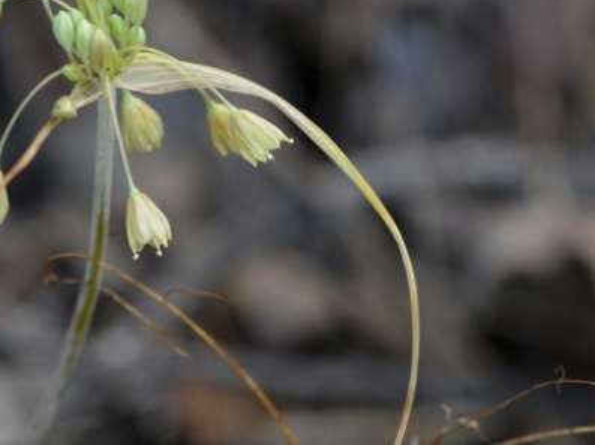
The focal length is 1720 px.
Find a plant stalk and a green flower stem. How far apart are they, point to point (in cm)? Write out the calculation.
Plant stalk: at (87, 283), depth ≈ 15.4 cm
Green flower stem: at (119, 135), depth ≈ 15.3 cm
Difference in the image plane ≈ 1.4 cm
Depth difference = 15.4 - 15.3 = 0.1 cm
Total distance = sqrt(difference in the image plane^2 + depth difference^2) = sqrt(1.4^2 + 0.1^2) = 1.4 cm
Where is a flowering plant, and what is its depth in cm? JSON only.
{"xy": [116, 69], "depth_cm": 14.9}
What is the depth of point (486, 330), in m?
0.230
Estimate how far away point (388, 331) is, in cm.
22.6
